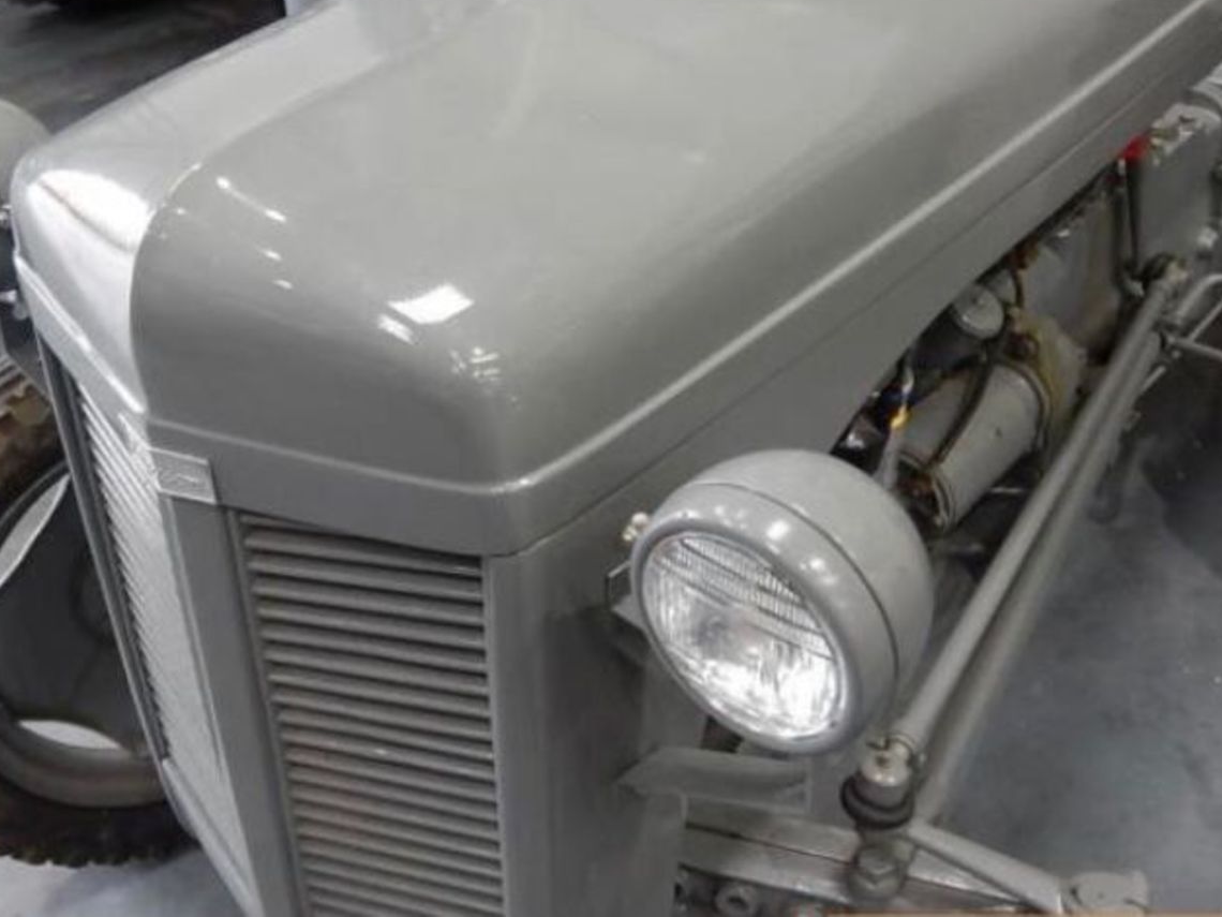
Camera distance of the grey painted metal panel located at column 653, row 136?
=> It's roughly 1.55 m from the lens.
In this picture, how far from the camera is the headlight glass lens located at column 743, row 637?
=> Approximately 1.39 m.
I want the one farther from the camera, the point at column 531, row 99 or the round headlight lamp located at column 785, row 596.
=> The point at column 531, row 99 lies farther out.
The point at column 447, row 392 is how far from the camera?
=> 1.39 m or so.
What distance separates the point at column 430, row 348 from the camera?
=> Looks like 1.39 m.
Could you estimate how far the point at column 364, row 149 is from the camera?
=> Roughly 1.51 m.
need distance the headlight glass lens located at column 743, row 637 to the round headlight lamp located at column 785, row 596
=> Estimated: 0.05 m.
